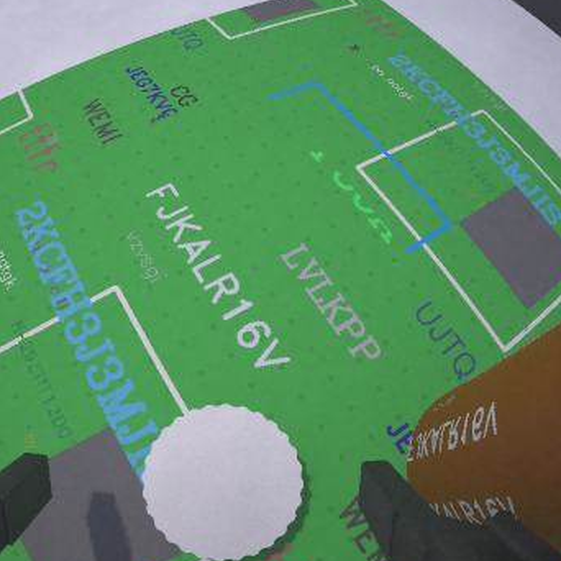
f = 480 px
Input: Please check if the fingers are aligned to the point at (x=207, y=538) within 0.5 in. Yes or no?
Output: no
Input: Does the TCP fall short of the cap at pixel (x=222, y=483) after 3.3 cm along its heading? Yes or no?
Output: no
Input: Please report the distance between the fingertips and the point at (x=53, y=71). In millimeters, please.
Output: 259
